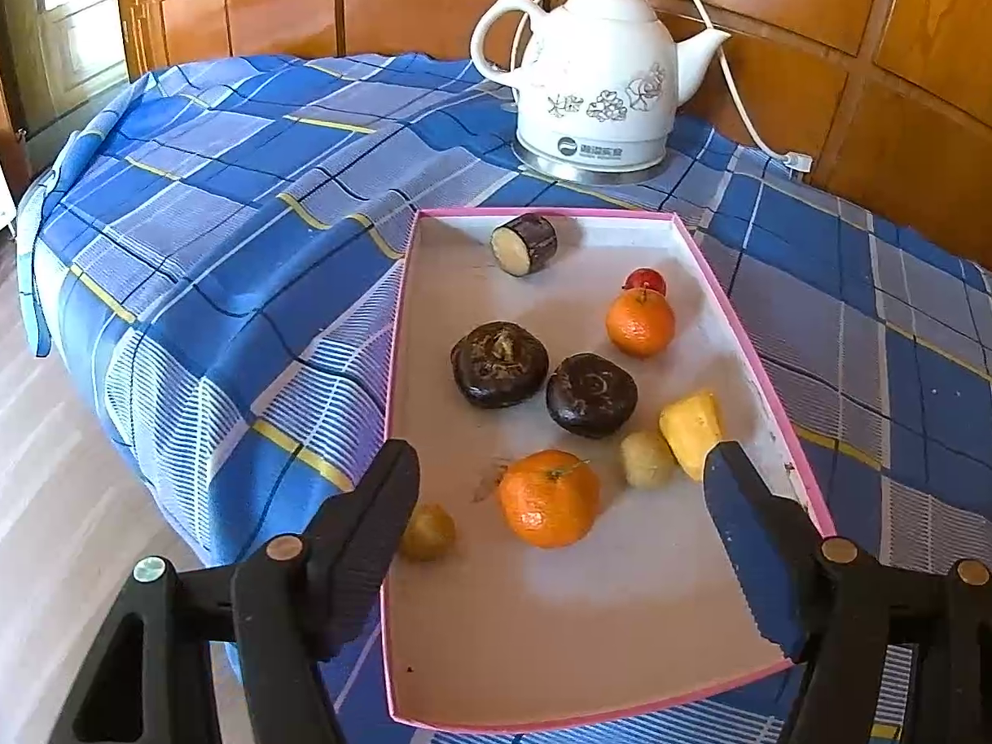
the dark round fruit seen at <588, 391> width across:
42 mm
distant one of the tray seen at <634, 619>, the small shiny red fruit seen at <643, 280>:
the small shiny red fruit
